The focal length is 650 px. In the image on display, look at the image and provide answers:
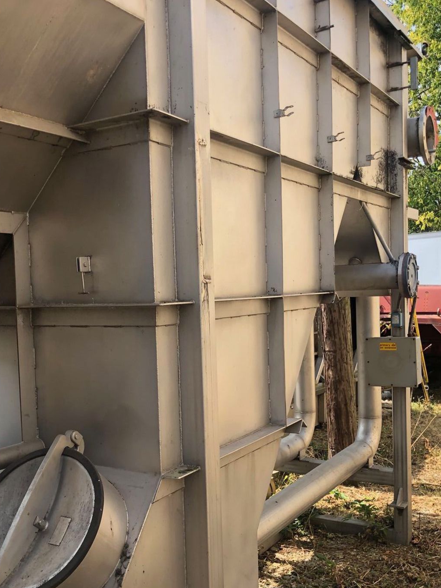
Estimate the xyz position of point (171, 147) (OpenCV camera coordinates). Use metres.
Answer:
(-0.19, -0.57, 2.56)

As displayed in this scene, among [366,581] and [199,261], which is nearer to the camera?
[199,261]

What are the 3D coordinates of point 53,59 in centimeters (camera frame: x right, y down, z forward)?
(-58, -81, 227)

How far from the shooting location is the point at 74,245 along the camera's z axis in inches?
103

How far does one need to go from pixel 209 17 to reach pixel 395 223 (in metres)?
2.93

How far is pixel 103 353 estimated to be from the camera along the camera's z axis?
2.55 metres

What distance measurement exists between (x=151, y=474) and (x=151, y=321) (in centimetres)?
58

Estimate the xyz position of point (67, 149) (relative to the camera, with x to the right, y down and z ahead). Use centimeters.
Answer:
(-61, -58, 262)

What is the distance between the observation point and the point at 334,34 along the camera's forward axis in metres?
4.17

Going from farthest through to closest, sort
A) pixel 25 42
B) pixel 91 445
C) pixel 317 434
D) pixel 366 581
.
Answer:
pixel 317 434 > pixel 366 581 > pixel 91 445 > pixel 25 42

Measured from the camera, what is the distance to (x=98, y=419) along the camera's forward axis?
257 cm

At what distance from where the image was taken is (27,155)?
249 cm

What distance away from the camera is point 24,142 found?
2426 mm

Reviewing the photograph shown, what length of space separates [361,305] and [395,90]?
68.5 inches

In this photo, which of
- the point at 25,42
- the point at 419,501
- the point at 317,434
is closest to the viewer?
the point at 25,42

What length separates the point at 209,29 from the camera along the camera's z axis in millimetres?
2836

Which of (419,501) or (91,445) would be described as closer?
(91,445)

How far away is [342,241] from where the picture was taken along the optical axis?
5313 millimetres

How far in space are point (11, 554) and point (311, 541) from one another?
3.62 m

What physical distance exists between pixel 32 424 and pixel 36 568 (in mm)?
701

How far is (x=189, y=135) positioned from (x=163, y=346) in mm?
814

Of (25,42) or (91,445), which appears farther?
(91,445)

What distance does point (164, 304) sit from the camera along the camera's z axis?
94.4 inches
